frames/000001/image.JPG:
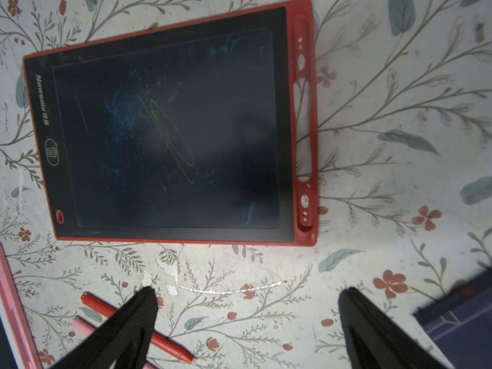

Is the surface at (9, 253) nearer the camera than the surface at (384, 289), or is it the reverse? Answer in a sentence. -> In the depth comparison of the surface at (9, 253) and the surface at (384, 289), the closer one is the surface at (384, 289).
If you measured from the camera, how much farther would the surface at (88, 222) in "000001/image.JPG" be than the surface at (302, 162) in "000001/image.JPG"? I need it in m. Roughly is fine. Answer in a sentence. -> The camera's distance to the surface at (88, 222) in "000001/image.JPG" is greater than its distance to the surface at (302, 162) in "000001/image.JPG" by 0.04m.
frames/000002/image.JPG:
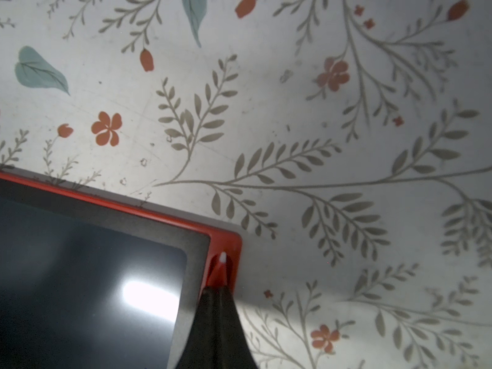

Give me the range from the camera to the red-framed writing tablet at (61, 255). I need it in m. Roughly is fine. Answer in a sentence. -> The z-distance from the camera to the red-framed writing tablet at (61, 255) is 0.09m.
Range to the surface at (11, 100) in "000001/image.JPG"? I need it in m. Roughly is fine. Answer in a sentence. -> The estimated depth of the surface at (11, 100) in "000001/image.JPG" from the camera is 0.18m.
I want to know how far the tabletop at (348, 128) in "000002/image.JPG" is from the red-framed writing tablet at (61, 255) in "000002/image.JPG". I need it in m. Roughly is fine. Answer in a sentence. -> The 3D distance between the tabletop at (348, 128) in "000002/image.JPG" and the red-framed writing tablet at (61, 255) in "000002/image.JPG" comes to 0.15m.
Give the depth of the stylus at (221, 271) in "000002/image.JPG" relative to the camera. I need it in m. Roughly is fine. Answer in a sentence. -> From the lens, the stylus at (221, 271) in "000002/image.JPG" is about 0.09m away.
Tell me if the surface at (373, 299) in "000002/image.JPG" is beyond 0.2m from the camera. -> nope
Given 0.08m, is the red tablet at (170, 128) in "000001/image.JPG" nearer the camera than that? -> nope
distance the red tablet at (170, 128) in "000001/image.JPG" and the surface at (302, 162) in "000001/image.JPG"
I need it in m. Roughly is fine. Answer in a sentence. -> In the real scene, the red tablet at (170, 128) in "000001/image.JPG" and the surface at (302, 162) in "000001/image.JPG" are separated by 0.10m, point to point.
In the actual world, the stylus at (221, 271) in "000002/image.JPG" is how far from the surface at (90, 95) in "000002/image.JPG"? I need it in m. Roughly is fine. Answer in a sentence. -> Between the stylus at (221, 271) in "000002/image.JPG" and the surface at (90, 95) in "000002/image.JPG", the distance is 0.10m.
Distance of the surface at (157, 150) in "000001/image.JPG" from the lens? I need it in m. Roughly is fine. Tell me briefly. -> The depth of the surface at (157, 150) in "000001/image.JPG" is 0.16m.
